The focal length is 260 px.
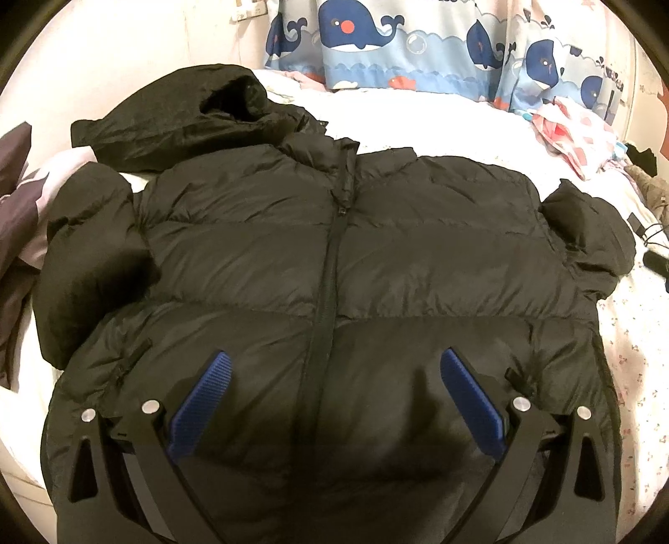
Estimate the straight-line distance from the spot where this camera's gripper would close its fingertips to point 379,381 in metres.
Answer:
0.037

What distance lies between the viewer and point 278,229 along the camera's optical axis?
231 mm

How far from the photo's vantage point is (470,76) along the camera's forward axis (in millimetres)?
671

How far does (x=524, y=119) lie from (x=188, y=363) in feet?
3.451

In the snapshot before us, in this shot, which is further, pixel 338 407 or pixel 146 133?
pixel 146 133

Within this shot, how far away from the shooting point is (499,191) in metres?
0.268

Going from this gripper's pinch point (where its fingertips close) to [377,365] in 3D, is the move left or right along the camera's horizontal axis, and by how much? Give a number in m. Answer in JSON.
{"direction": "right", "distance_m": 0.025}

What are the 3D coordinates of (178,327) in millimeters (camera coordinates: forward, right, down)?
(163, -117, 36)

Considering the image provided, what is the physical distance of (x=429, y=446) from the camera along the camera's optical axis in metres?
0.113

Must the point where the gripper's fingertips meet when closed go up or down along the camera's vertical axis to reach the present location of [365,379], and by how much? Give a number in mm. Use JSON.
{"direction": "down", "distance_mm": 24}

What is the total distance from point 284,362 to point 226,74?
2.085 feet

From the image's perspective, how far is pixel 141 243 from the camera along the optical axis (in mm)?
159

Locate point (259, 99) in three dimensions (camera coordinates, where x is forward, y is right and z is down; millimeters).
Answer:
(439, -164, -387)

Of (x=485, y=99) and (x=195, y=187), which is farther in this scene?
(x=485, y=99)

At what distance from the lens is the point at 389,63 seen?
678 mm

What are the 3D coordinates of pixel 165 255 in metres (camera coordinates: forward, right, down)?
(0.200, -0.158, -0.022)

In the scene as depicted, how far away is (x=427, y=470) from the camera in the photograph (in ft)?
0.345

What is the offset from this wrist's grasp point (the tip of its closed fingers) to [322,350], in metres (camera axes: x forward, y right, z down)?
(0.028, -0.008, 0.011)

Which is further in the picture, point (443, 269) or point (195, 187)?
point (195, 187)

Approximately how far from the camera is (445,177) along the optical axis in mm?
291

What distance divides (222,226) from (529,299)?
288mm

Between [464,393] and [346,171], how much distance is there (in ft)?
0.906

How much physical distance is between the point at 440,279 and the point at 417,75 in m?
0.940

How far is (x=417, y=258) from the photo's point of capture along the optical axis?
0.662 ft

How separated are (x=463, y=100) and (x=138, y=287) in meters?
0.959

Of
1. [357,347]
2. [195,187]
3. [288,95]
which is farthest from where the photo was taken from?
[288,95]

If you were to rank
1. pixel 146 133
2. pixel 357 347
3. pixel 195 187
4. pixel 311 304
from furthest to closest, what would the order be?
pixel 146 133 → pixel 195 187 → pixel 311 304 → pixel 357 347
